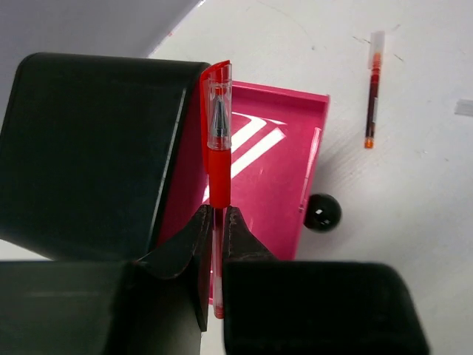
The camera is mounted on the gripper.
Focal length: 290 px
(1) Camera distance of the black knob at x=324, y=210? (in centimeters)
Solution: The range from the camera to the black knob at x=324, y=210 is 21.1 centimeters.
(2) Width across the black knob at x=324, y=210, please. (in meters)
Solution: The black knob at x=324, y=210 has a width of 0.026 meters.
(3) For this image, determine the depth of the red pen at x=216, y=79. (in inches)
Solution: In this image, the depth of the red pen at x=216, y=79 is roughly 4.4 inches.
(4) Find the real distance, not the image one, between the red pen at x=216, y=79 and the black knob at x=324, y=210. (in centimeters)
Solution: The red pen at x=216, y=79 and the black knob at x=324, y=210 sit about 13.7 centimeters from each other.
